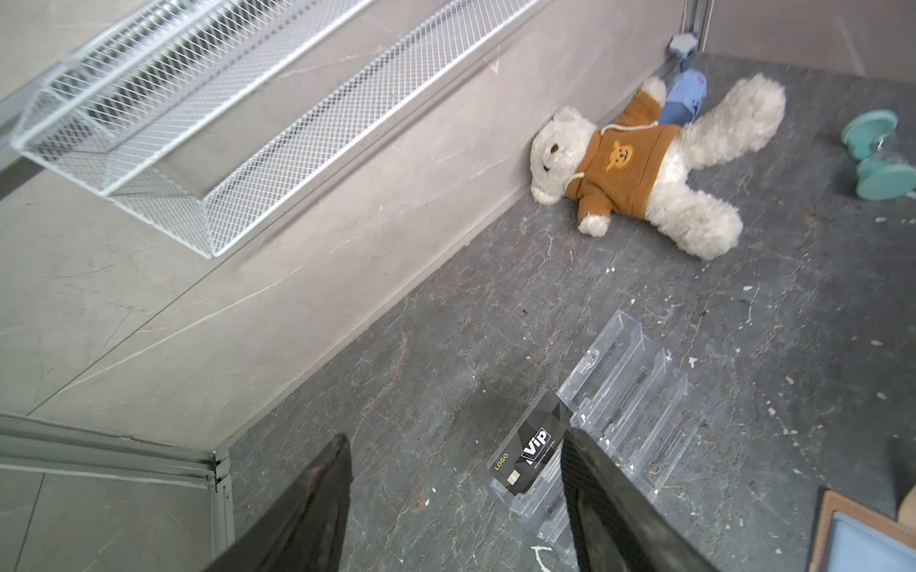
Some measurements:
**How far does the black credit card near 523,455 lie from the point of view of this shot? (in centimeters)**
It's about 28.9 cm away.

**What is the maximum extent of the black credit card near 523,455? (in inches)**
Maybe 3.4 in.

